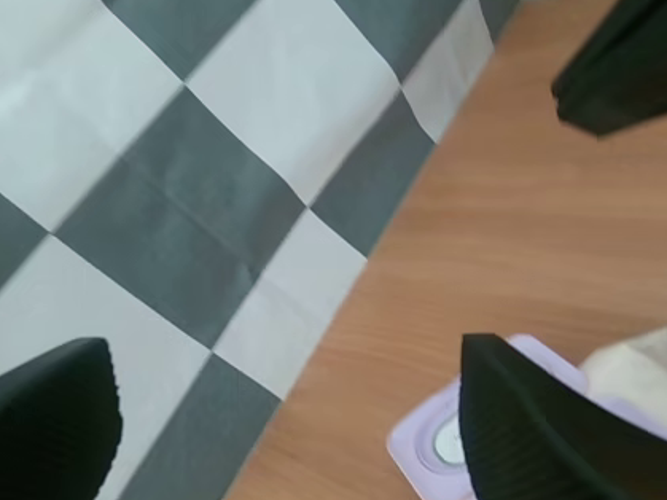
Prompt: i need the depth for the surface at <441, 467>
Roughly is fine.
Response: 34 cm

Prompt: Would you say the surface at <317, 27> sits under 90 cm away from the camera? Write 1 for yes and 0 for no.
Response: 1

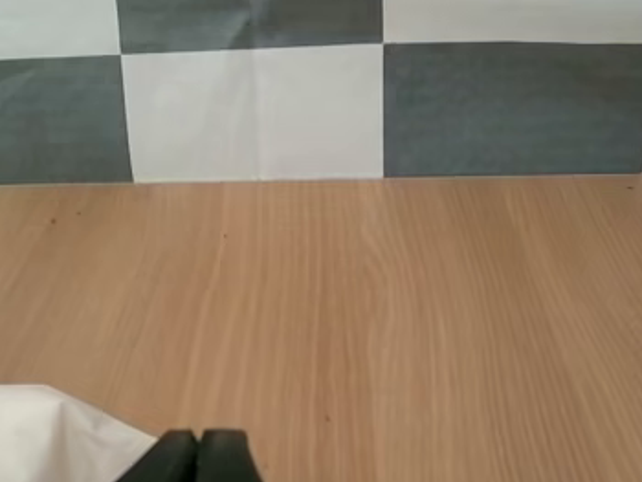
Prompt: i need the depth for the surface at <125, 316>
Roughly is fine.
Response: 33 cm

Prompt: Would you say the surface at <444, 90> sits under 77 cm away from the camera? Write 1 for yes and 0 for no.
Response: 1

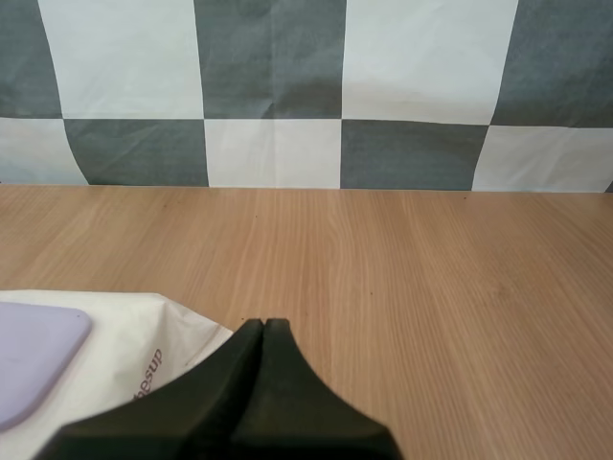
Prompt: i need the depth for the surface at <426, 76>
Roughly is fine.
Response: 37 cm

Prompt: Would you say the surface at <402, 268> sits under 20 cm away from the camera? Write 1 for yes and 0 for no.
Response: 0

